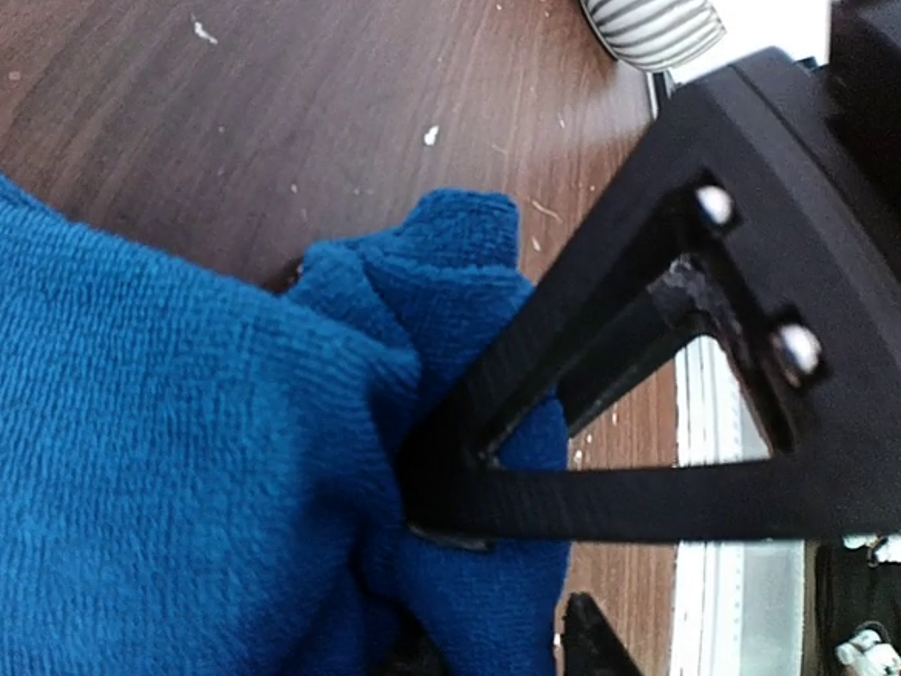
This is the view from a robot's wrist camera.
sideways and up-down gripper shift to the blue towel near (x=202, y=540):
Left by 4.3 cm, up by 3.6 cm
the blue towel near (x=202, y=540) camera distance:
6.2 cm
